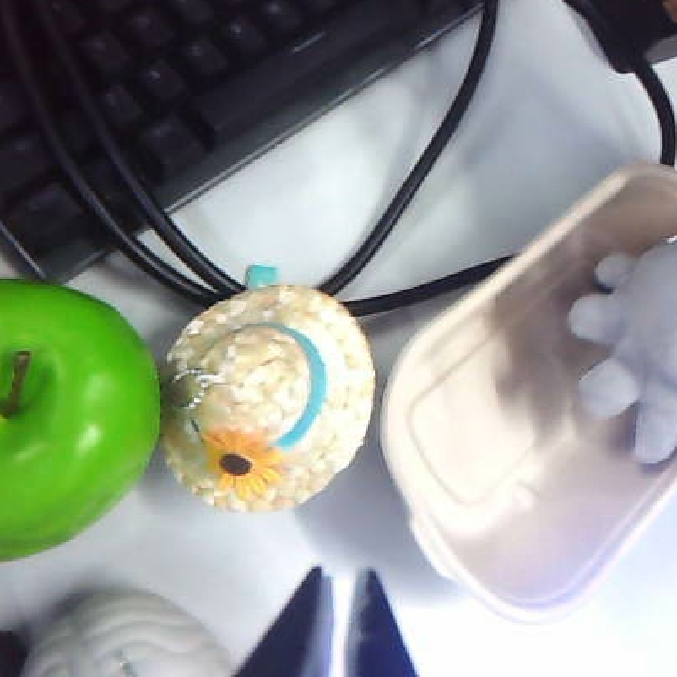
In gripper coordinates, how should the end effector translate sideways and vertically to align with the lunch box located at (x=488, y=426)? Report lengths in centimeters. right 3.7 cm, down 12.7 cm
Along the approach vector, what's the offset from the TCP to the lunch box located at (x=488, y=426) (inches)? 7.1 in
